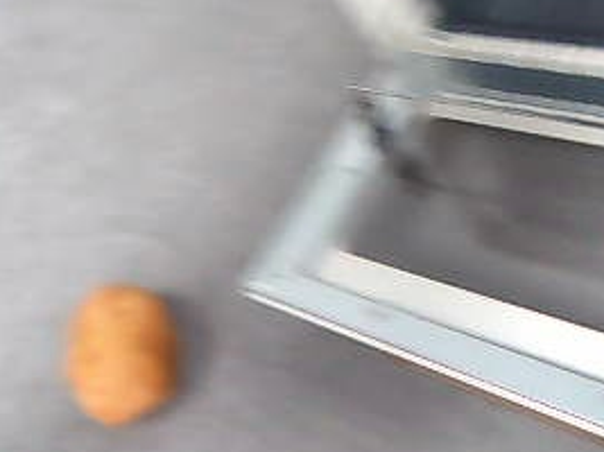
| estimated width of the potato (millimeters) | 71 |
